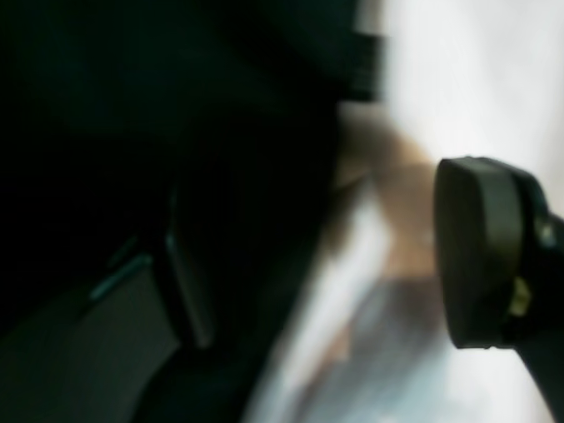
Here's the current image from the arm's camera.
depth of pixel column 346, row 380
[centimetres] Round it. Use a full sentence.
Answer: The distance from the camera to pixel column 346, row 380 is 14 cm.
Determine the distance from pixel column 460, row 375 to pixel column 351, row 246. [centimetres] Round it. Use a full sentence.
Answer: The actual distance between pixel column 460, row 375 and pixel column 351, row 246 is close to 6 cm.
depth of pixel column 351, row 246
[centimetres] Round it. Use a full sentence.
Answer: In camera coordinates, pixel column 351, row 246 has a depth of 13 cm.
Looking at this photo, what's the depth of pixel column 137, row 7? [centimetres] Round it. Use a full sentence.
Answer: The z-distance from the camera to pixel column 137, row 7 is 13 cm.
